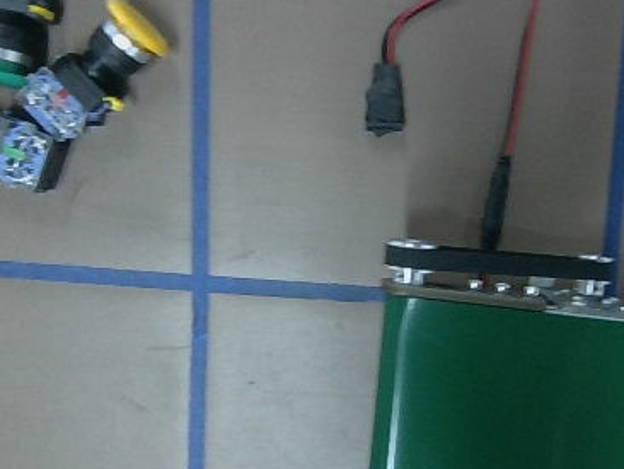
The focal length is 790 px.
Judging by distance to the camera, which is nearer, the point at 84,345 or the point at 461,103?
the point at 461,103

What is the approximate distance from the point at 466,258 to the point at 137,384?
215mm

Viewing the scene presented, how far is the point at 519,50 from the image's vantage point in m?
0.440

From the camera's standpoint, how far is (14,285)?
1.568 feet

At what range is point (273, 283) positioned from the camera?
0.464m

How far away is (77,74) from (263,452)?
238 mm

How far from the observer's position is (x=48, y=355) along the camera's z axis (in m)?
0.480

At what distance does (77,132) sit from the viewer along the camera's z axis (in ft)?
1.476

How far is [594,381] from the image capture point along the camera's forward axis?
381 millimetres

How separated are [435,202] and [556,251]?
76mm

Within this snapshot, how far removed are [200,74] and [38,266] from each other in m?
0.146

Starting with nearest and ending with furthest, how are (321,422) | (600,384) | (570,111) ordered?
(600,384)
(570,111)
(321,422)

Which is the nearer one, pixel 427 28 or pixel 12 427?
pixel 427 28

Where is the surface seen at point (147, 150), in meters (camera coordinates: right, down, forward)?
(-0.093, -0.047, 0.464)

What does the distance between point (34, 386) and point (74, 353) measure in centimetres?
3.1

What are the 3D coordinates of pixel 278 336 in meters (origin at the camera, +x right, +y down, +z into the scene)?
(-0.019, 0.060, 0.467)

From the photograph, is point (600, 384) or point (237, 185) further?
point (237, 185)

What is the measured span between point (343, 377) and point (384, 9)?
0.212 metres

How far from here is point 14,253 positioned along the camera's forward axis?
0.476m

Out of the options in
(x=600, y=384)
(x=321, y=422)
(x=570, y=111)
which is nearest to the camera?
(x=600, y=384)

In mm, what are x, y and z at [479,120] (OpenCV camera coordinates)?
(95, -65, 445)

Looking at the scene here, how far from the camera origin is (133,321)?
47.4 centimetres

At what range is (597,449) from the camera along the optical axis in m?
0.383
